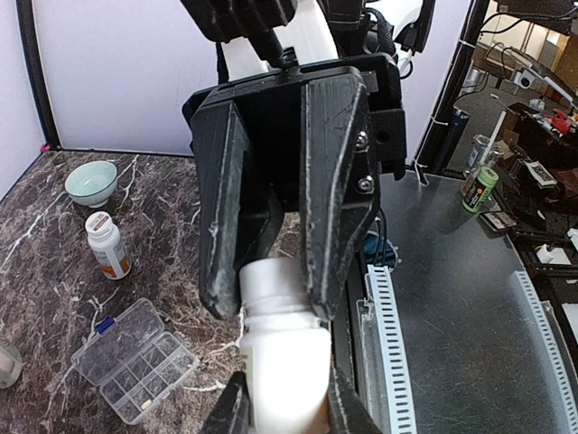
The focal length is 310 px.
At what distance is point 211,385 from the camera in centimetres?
34.8

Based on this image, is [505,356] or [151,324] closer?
[151,324]

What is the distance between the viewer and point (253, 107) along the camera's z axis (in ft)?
0.390

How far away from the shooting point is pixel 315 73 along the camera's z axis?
0.109 m

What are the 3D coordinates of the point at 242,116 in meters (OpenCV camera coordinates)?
(-0.016, -0.042, 0.122)

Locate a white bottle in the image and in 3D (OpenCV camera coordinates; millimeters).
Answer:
(284, 370), at (1, 40, 76)

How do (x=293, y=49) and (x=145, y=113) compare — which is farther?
(x=145, y=113)

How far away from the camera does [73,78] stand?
60.9 cm

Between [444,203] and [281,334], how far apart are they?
714 mm

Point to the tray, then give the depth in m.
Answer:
(136, 360), 0.353 m

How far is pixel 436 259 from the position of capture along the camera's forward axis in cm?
54.7

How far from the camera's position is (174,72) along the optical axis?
0.618m

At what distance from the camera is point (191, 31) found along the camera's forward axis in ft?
1.814

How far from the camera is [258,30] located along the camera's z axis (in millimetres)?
92

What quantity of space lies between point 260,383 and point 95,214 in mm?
405

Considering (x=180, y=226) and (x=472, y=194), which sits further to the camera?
(x=472, y=194)

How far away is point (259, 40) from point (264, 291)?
9.0cm

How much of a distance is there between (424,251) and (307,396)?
0.553m

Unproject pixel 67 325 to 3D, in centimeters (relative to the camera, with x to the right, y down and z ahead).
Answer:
(-31.7, 15.8, 36.4)
